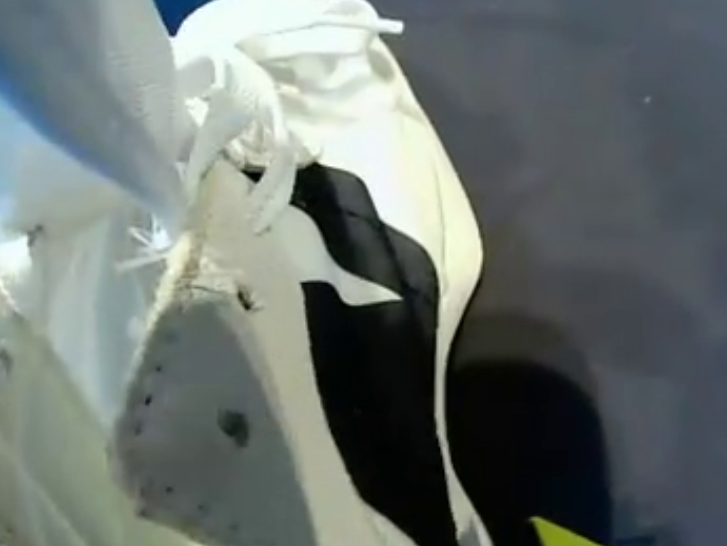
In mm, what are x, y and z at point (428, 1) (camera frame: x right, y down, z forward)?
(24, -140, 194)

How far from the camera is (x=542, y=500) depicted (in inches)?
4.62

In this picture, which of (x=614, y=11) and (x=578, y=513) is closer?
(x=578, y=513)

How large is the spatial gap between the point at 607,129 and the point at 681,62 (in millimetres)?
66

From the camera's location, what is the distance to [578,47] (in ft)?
0.54

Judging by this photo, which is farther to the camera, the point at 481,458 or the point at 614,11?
the point at 614,11

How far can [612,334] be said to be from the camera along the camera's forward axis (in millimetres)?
127

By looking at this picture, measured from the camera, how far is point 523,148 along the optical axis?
0.15 m

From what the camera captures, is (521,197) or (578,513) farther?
(521,197)

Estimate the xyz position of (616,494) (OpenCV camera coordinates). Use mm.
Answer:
(79, 69, 110)

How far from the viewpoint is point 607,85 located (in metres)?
0.16

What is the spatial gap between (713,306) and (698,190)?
0.05 metres

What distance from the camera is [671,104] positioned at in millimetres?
146

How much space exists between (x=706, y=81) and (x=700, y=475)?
17.2cm

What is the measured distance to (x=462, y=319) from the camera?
0.14 m

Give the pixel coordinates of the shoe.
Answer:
(180, 433)

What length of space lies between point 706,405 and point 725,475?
0.03m

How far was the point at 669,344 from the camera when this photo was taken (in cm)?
12.0
